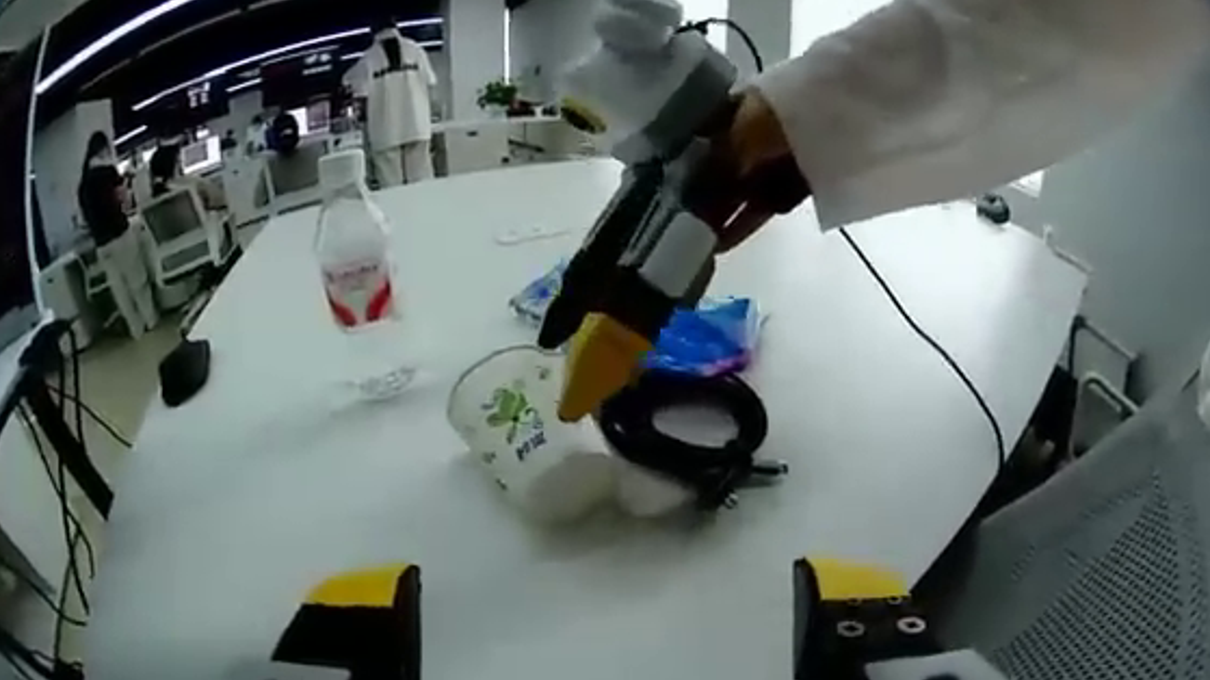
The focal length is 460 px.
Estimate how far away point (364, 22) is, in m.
3.94
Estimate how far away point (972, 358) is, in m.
0.37
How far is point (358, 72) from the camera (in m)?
2.02
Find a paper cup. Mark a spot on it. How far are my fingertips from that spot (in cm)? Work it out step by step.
Where the fingertips would meet: at (600, 541), depth ≈ 12.4 cm
Paper cup: at (544, 460), depth ≈ 20.6 cm
Ahead = object depth − fingertip depth = 20.6 − 12.4 = 8.2 cm
Right of the fingertips ≈ -2.7 cm
Down from the fingertips ≈ -0.7 cm
Total distance = √(ahead² + right² + down²) = √(8.2² + (-2.7)² + (-0.7)²) = 8.7 cm
